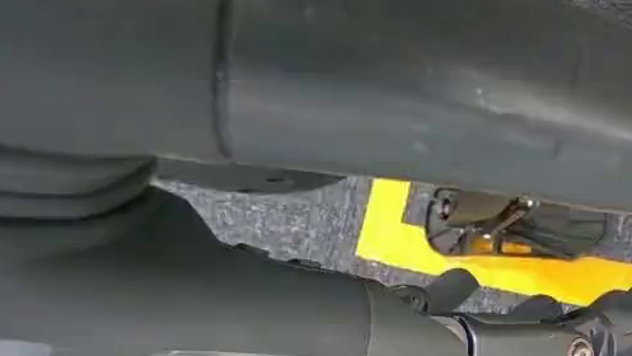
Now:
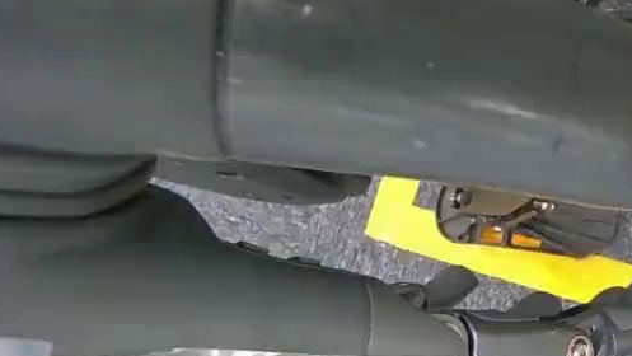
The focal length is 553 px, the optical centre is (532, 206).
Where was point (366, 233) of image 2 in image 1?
[357, 253]
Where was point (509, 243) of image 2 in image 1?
[500, 251]
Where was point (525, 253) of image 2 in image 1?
[517, 260]
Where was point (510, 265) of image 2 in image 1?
[502, 273]
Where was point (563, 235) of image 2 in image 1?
[553, 238]
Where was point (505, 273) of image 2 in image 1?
[498, 283]
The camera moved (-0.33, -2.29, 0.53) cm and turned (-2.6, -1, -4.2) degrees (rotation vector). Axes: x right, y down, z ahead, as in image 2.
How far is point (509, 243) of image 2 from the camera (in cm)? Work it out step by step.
Match in image 1: (500, 251)
Lens distortion: small
Without the rotation = (500, 251) rotated by (2.6, 1, 4.2) degrees = (507, 224)
Disparity in y = 224 - 243 = -19 px
Pixels from centre = 224 - 206 = 18 px
Depth = (focal length × move down - pixels from centre × move ahead) / disparity = (553 × (-2.29) - 18 × 0.53) / (-19) = (-1266.37 - 9.54) / (-19) = -1275.91 / (-19) = 67.2 cm
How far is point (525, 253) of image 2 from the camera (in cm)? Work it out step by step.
Match in image 1: (517, 260)
Lens distortion: small
Without the rotation = (517, 260) rotated by (2.6, 1, 4.2) degrees = (524, 234)
Disparity in y = 234 - 253 = -19 px
Pixels from centre = 234 - 206 = 28 px
Depth = (focal length × move down - pixels from centre × move ahead) / disparity = (553 × (-2.29) - 28 × 0.53) / (-19) = (-1266.37 - 14.84) / (-19) = -1281.21 / (-19) = 67.4 cm
